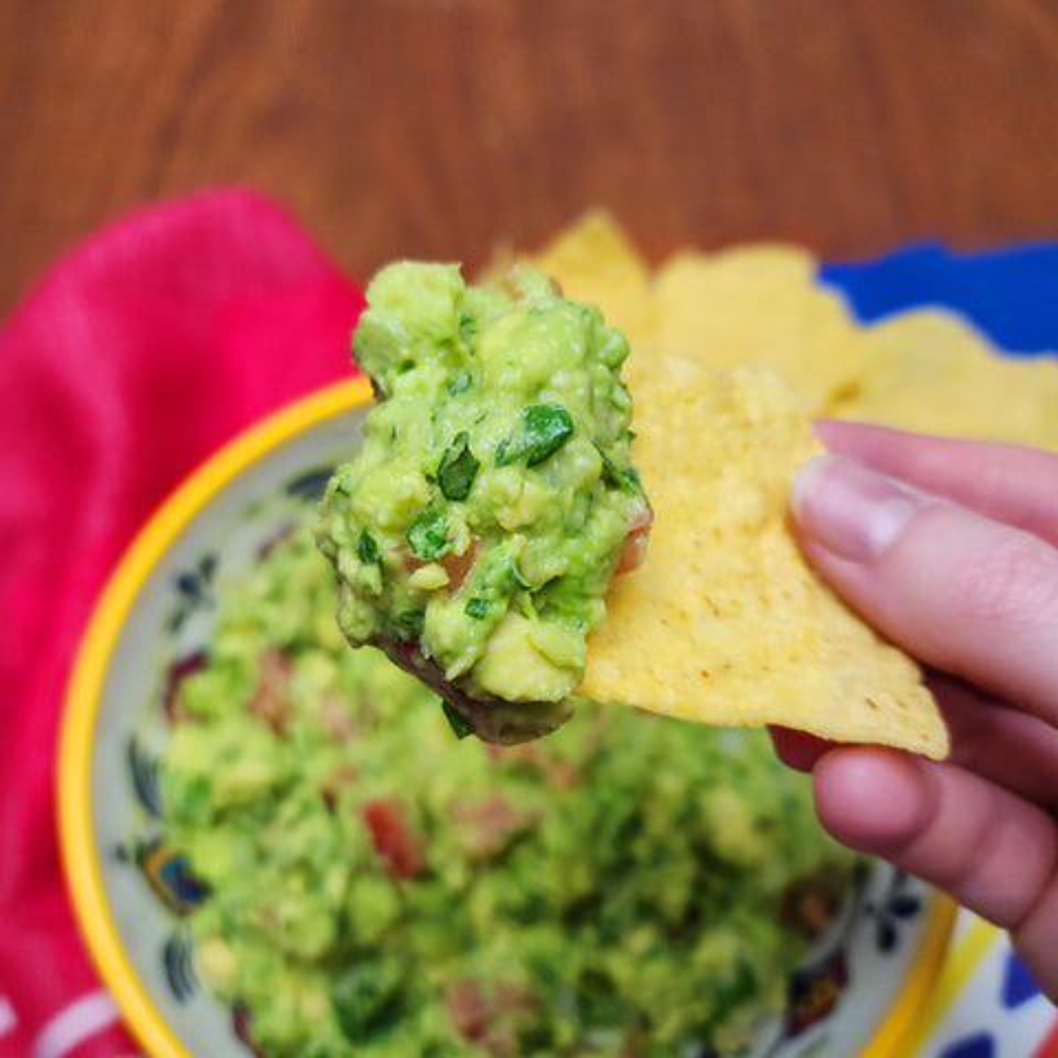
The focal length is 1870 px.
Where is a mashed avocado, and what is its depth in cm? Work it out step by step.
Pixel: (486, 488)
Edge pixels: (481, 289), (486, 735)
Apparent size = √((486 - 481)² + (735 - 289)²) = 446 px
True size ≈ 4.4 cm
Distance = focal length × true size / apparent size = 1870 × 4.4 / 446 = 18.4 cm
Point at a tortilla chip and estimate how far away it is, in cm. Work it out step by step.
Pixel: (739, 576)
Edge pixels: (638, 351), (818, 735)
Apparent size = √((818 - 638)² + (735 - 351)²) = 424 px
True size ≈ 4.8 cm
Distance = focal length × true size / apparent size = 1870 × 4.8 / 424 = 21.2 cm
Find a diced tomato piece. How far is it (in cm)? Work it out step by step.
Pixel: (393, 836)
Edge pixels: (373, 799), (413, 876)
Apparent size = √((413 - 373)² + (876 - 799)²) = 87 px
True size ≈ 1.1 cm
Distance = focal length × true size / apparent size = 1870 × 1.1 / 87 = 23.6 cm
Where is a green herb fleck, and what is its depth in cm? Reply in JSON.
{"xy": [457, 468], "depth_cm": 18.3}
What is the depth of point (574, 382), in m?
0.185
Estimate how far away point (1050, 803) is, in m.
0.244
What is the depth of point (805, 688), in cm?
20.2
